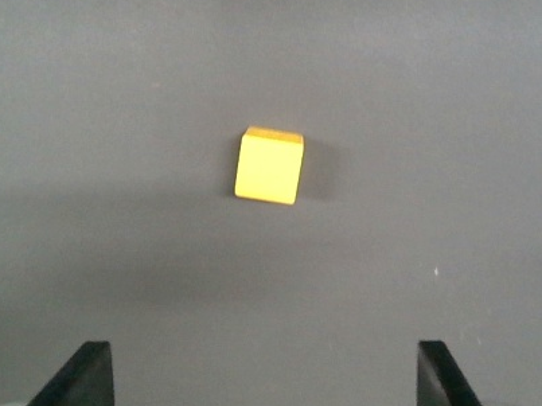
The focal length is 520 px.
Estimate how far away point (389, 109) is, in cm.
46.0
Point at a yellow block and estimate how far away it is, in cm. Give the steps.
Position in the image: (272, 153)
Opposite edges: (238, 160), (299, 170)
Size in pixels = sqrt((299 - 238)^2 + (170 - 160)^2) = 62 px
Physical size: about 5.0 cm
Depth = focal length * physical size / size in pixels = 520 * 5.0 / 62 = 41.9 cm
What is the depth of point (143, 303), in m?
0.50
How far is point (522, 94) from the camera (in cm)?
45.7
